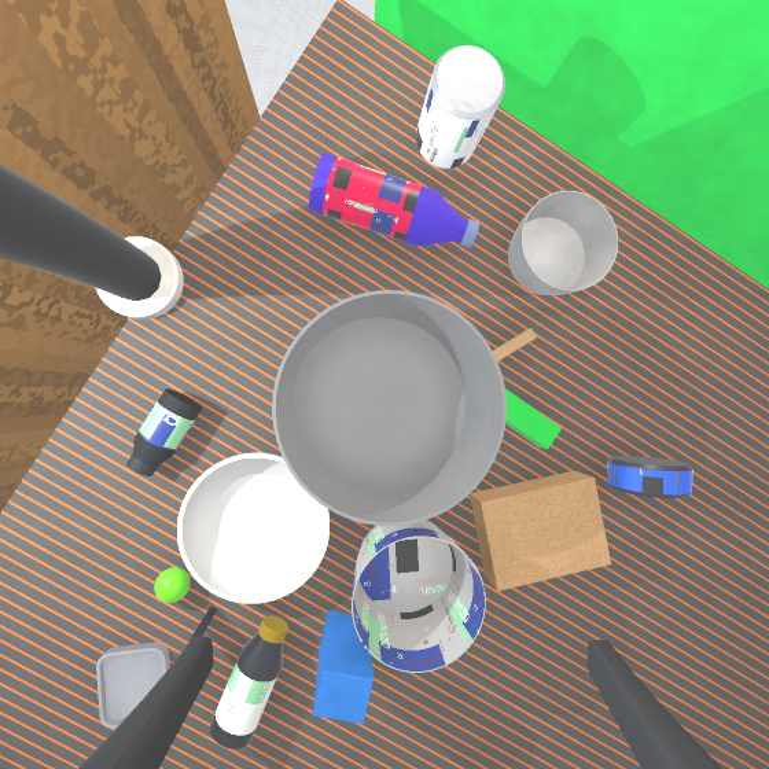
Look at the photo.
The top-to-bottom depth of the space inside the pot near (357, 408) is 5 inches.
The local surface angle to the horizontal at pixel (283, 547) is 1 deg.
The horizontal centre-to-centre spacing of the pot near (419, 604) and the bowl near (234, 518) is 7 inches.
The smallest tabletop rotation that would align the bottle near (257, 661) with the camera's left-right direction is 67 deg.
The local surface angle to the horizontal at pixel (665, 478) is 13 deg.
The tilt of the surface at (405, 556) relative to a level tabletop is 0 deg.
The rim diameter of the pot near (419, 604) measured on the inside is 5 inches.
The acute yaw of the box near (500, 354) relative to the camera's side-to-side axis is 31 deg.
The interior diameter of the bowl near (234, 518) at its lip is 6 inches.
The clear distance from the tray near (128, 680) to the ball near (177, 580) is 2 inches.
